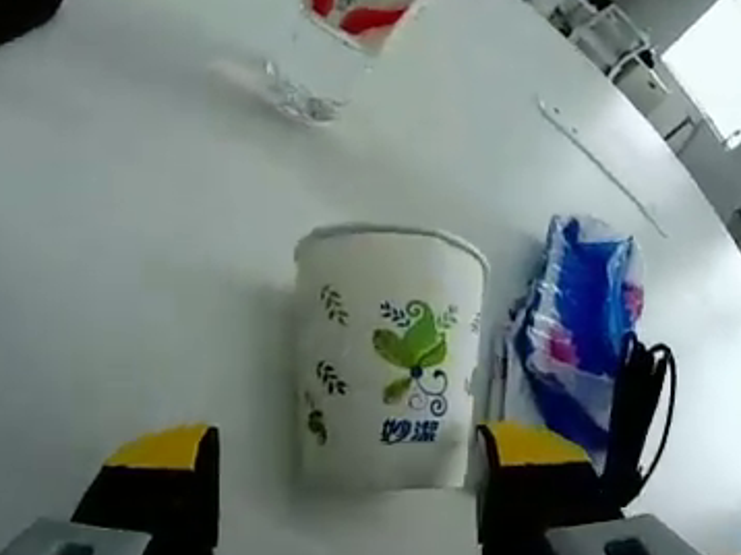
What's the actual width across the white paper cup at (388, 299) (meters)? About 0.057 m
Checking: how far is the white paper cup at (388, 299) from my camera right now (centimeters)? About 12.8 cm
